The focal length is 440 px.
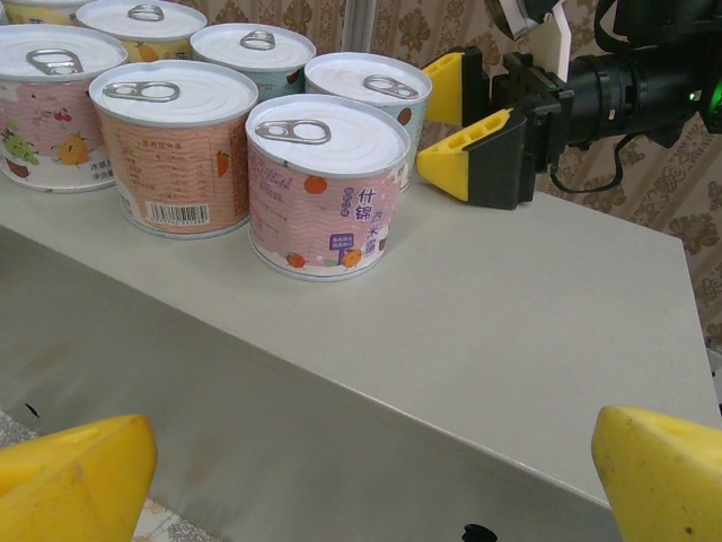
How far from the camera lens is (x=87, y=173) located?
235mm

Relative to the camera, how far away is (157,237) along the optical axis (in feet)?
0.727

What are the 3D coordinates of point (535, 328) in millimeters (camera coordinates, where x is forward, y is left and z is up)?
(212, -82, -27)

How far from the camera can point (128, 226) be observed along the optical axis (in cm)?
22.5

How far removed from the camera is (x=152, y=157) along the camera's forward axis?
0.634ft

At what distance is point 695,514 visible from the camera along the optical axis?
0.066 m

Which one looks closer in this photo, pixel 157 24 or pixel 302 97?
pixel 302 97

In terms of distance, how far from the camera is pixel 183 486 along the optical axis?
362 millimetres

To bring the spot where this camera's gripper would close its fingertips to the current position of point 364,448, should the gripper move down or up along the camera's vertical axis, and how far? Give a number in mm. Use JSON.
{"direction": "down", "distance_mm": 45}

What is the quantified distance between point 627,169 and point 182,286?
0.714 meters

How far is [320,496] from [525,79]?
0.288 metres

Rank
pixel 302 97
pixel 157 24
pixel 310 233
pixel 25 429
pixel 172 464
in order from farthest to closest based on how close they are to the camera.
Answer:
1. pixel 25 429
2. pixel 172 464
3. pixel 157 24
4. pixel 302 97
5. pixel 310 233

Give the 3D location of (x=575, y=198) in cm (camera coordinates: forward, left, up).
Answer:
(75.6, -36.5, 12.7)

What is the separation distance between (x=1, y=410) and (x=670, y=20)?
693 millimetres

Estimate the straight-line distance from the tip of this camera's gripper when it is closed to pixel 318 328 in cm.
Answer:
10.4

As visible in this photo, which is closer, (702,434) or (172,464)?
(702,434)

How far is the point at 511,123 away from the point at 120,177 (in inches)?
8.27

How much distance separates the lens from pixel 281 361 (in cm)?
18.2

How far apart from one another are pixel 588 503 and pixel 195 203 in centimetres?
20.8

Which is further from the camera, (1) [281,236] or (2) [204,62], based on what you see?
(2) [204,62]

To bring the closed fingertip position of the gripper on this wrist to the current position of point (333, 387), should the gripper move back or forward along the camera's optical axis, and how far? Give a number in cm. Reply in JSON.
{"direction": "forward", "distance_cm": 8.4}

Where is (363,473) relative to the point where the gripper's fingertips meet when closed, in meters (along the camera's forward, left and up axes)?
(0.117, 0.002, -0.063)

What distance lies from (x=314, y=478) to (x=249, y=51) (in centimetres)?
25.1

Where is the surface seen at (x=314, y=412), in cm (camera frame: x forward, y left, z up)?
(19.5, 2.3, -6.3)

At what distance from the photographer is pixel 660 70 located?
284mm

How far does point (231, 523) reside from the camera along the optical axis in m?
0.368

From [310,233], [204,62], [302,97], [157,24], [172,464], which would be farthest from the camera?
[172,464]
